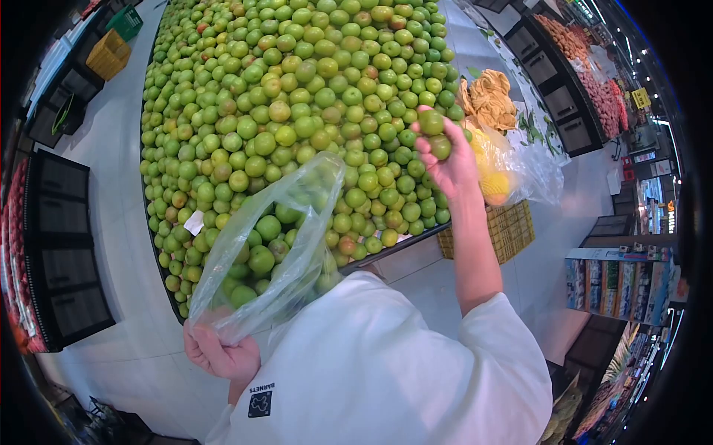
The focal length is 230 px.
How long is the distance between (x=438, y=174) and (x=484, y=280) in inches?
7.52

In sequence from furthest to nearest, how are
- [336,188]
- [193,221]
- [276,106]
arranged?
[193,221]
[276,106]
[336,188]

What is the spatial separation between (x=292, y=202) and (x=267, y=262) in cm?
10.1

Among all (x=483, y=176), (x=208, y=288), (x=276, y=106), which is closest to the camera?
(x=208, y=288)

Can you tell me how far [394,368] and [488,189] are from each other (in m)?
0.457

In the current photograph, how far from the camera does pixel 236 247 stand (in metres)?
0.208

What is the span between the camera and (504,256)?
944 millimetres

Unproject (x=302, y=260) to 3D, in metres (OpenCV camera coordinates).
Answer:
(-0.049, 0.035, 0.243)

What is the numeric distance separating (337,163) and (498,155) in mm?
335

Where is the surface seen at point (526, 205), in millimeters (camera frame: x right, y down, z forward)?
(1038, -133, 1013)

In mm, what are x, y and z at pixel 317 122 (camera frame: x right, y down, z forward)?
(-54, -196, 387)

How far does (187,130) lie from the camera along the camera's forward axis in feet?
1.165

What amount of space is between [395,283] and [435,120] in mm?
1286

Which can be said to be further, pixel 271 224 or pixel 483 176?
pixel 483 176

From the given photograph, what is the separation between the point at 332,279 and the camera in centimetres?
40.0

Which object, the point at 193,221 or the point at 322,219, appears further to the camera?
the point at 193,221

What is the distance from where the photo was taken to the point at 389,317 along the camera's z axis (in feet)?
1.042

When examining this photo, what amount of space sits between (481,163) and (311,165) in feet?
1.426

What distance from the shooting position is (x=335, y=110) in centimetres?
38.9

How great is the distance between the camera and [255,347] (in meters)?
0.247

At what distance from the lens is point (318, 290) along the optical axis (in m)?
0.383

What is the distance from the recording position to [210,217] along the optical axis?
394 millimetres

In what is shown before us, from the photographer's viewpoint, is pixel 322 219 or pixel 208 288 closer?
pixel 208 288
